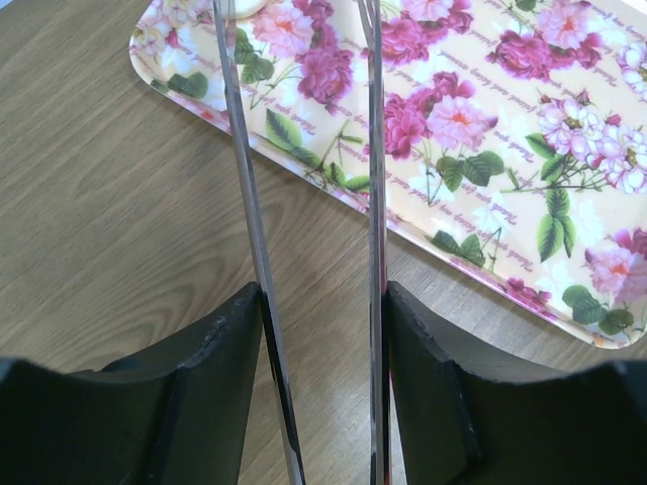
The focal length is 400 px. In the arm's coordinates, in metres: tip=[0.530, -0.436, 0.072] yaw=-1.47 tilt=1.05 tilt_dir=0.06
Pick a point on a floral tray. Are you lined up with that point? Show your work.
Floral tray: pixel (516, 111)
Going straight down, the gripper lands at: (316, 297)
Offset right in the picture: about 0.110 m
Offset up in the picture: about 0.100 m
Picture right, in the arm's axes = (cos(yaw), sin(yaw)) = (cos(-1.47), sin(-1.47)) = (0.101, -0.995)
Picture up, in the arm's axes = (-sin(yaw), cos(yaw)) = (0.995, 0.101)
Move = offset right * picture right + offset up * picture up = 0.110 * (0.101, -0.995) + 0.100 * (0.995, 0.101) = (0.111, -0.099) m
New position = tip + move = (0.530, -0.436) + (0.111, -0.099) = (0.641, -0.535) m
Length of the move = sqrt(0.111^2 + (-0.099)^2) = 0.149 m
Lined up (within 0.02 m)? 0.149 >= 0.02, so no
